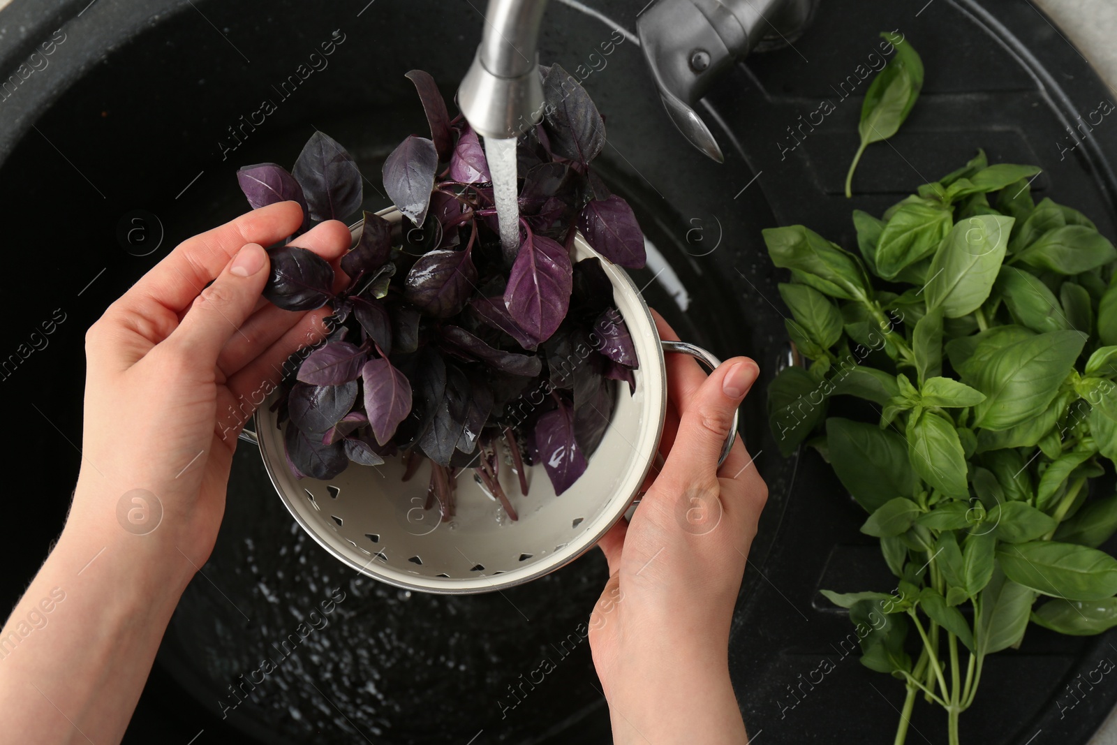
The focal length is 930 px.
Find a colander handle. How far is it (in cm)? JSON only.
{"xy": [712, 365], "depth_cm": 42.5}
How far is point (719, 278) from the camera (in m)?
0.54
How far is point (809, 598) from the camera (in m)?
0.51
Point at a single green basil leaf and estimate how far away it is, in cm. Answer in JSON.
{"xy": [888, 98], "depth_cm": 50.5}
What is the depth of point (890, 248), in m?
0.47
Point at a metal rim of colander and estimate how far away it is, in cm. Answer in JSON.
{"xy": [487, 579], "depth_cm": 39.4}
